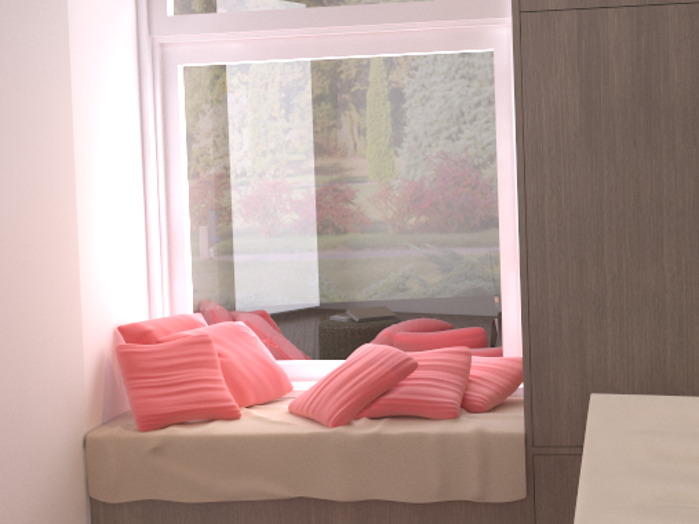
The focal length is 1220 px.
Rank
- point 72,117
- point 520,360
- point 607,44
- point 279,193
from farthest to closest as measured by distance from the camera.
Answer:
point 279,193 > point 520,360 > point 72,117 > point 607,44

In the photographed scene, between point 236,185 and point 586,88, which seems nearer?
point 586,88

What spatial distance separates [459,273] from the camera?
4451mm

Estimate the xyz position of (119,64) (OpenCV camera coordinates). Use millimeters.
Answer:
(-807, -696, 4324)

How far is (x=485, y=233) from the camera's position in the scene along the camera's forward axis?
4.42 metres

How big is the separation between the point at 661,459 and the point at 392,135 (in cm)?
192

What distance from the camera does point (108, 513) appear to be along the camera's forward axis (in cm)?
401

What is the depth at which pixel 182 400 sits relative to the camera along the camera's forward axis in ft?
13.2

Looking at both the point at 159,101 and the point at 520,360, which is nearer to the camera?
the point at 520,360

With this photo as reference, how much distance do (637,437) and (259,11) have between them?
2.27 m

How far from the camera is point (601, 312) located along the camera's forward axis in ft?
12.0

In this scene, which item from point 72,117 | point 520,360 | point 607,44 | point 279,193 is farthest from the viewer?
point 279,193

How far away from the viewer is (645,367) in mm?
3636

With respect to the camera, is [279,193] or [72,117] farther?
[279,193]

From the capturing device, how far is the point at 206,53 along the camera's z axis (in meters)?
4.56

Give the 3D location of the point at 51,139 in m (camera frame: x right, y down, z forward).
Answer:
(-0.92, -0.38, 3.84)

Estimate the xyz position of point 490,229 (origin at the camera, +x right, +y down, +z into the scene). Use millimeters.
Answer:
(511, -118, 4418)

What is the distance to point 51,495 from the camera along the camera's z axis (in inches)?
151

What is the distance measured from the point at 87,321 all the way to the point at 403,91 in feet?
4.56

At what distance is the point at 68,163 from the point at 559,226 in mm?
1556

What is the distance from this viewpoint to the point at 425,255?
4.47 meters

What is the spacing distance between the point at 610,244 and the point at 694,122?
0.44 meters

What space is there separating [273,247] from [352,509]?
3.75ft
